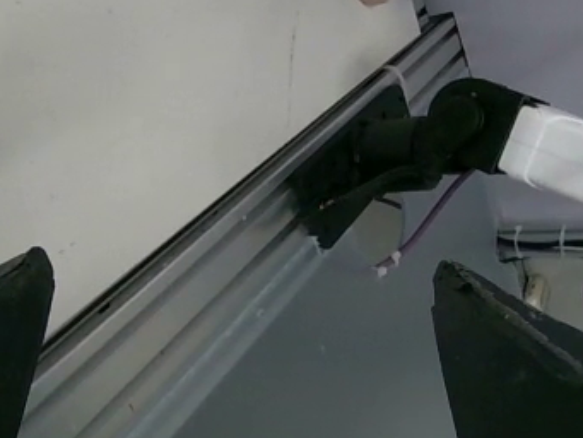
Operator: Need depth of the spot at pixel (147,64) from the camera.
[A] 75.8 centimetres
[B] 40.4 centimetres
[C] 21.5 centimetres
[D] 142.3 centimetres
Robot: [B]
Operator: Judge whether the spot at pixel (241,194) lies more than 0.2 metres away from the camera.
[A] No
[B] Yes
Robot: [B]
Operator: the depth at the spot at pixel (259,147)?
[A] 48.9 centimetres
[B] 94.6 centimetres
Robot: [A]
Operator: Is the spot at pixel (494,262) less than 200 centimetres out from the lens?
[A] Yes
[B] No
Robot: [A]
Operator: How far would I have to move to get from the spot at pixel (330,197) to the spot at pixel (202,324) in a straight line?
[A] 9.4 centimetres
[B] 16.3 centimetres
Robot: [B]
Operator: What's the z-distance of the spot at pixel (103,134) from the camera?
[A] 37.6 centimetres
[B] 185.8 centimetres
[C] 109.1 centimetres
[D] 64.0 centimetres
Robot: [A]
